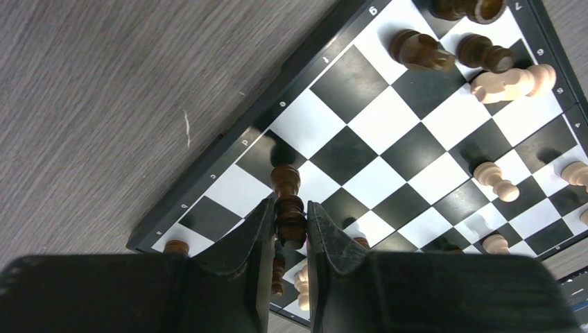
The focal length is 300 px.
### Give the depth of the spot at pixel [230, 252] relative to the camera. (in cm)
The depth is 8.0 centimeters.

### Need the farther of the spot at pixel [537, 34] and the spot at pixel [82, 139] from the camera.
the spot at pixel [82, 139]

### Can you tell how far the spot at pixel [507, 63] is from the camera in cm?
About 13.5 centimeters.

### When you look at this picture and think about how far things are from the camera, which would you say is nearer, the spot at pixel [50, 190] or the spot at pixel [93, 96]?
The spot at pixel [93, 96] is closer to the camera.

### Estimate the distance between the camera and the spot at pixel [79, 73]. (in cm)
The camera is 16.2 centimeters from the spot at pixel [79, 73].

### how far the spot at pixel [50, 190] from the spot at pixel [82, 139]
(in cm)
It comes to 5.2 centimeters.

